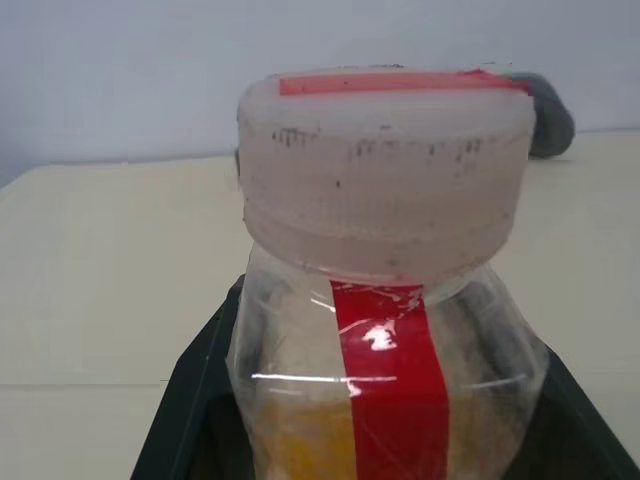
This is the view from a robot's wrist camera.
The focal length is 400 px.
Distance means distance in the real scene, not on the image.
A straight line from pixel (224, 404) to pixel (214, 382) would be 0.4 centimeters long.
Looking through the camera, pixel (333, 273) is about 6.3 centimeters away.
From pixel (333, 273) to pixel (605, 436) it is 4.9 centimeters.
Seen from the camera, pixel (214, 382) lies at a depth of 6.2 centimeters.
Judging by eye, pixel (533, 425) is 6.6 centimeters from the camera.
